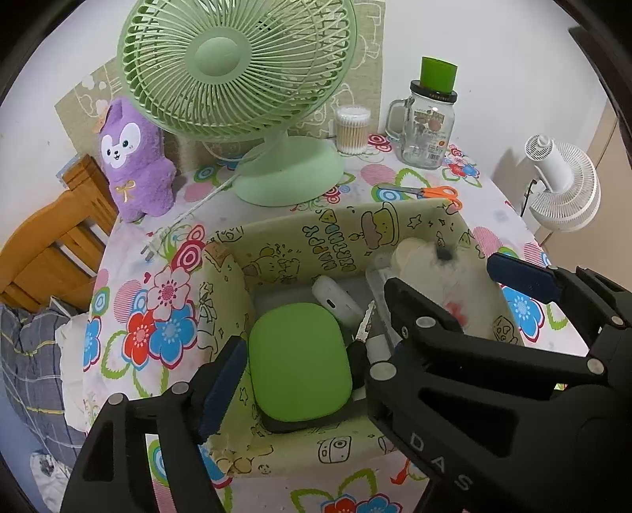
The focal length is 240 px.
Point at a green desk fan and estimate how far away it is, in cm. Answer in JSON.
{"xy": [241, 78], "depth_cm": 13.7}
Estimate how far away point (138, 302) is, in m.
0.252
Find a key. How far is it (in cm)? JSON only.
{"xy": [365, 321], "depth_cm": 19.2}
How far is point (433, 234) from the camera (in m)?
0.196
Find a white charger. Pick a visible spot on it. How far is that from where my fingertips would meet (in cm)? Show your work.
Where the fingertips would meet: at (318, 339), depth ≈ 13.1 cm
White charger: at (336, 302), depth ≈ 18.9 cm
Forward = object depth - fingertip depth = 18.9 - 13.1 = 5.8 cm
Right of the fingertips ≈ 1.4 cm
Down from the fingertips ≈ -1.4 cm
Distance = √(forward² + right² + down²) = √(5.8² + 1.4² + (-1.4)²) = 6.1 cm
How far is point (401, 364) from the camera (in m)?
0.066
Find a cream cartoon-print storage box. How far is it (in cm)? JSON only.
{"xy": [300, 244], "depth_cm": 18.4}
